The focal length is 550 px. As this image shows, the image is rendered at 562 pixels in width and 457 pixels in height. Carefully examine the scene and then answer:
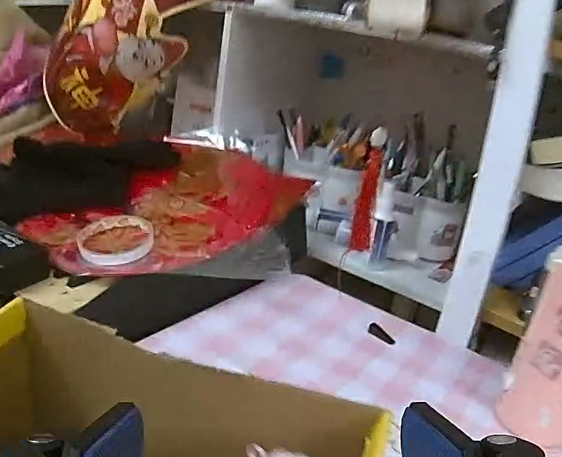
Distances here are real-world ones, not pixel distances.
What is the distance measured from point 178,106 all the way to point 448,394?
0.623 metres

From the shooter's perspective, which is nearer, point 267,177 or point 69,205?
point 69,205

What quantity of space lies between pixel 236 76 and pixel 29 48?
440 millimetres

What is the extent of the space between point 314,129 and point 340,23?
286 mm

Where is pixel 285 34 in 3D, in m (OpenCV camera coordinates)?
(0.008, -0.304, 0.836)

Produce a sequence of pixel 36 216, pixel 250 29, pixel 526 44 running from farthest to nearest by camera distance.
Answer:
pixel 250 29 → pixel 36 216 → pixel 526 44

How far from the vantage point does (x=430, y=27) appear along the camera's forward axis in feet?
1.952

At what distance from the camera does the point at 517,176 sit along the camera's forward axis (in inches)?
19.90

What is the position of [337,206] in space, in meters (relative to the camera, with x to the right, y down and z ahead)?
(0.081, -0.032, 0.803)

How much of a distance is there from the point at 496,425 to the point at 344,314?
0.212 meters

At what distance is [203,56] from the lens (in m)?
0.833

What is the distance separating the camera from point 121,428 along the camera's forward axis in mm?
111

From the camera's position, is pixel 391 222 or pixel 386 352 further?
pixel 391 222

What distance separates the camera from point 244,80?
79.5 centimetres

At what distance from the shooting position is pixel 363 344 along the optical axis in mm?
551

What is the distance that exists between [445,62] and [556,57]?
0.343 metres

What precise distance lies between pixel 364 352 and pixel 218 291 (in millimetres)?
169

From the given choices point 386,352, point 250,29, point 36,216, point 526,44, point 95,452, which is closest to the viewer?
point 95,452

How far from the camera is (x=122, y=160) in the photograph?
0.697 metres

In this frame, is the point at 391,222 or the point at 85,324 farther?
the point at 391,222

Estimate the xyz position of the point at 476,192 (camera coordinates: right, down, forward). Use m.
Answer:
(0.195, -0.038, 0.530)

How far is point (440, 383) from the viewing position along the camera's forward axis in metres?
0.503

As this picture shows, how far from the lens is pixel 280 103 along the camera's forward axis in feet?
2.860
